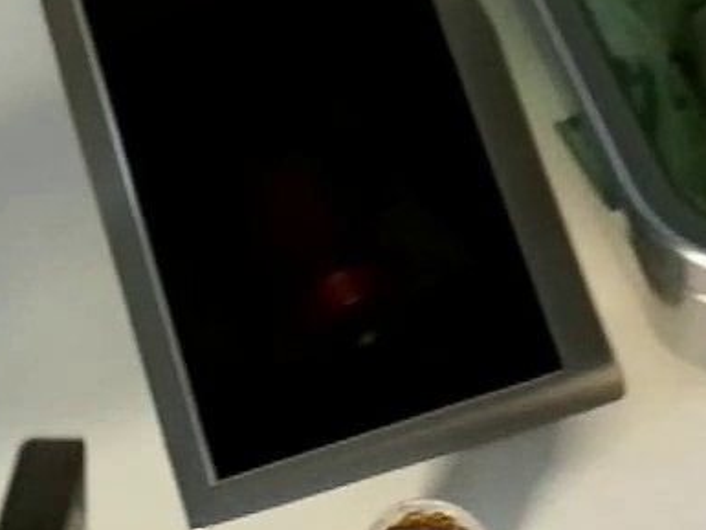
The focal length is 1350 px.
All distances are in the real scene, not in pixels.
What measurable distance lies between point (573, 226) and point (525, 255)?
0.073 ft

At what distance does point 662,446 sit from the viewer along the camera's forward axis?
21.14 inches

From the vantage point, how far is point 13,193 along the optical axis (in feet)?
2.048

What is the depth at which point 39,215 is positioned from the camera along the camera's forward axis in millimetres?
619

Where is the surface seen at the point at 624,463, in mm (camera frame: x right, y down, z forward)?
(105, 78, 539)

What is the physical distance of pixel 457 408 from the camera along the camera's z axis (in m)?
0.557

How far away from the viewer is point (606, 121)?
0.340m

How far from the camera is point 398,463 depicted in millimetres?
557

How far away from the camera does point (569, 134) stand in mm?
386

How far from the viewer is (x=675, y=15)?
0.526 meters

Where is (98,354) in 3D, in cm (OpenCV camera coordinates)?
(-11.6, 4.1, 59.9)

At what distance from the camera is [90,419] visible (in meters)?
0.594

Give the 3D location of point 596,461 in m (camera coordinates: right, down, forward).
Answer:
(0.095, 0.078, 0.541)

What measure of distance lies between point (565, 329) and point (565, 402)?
0.098ft
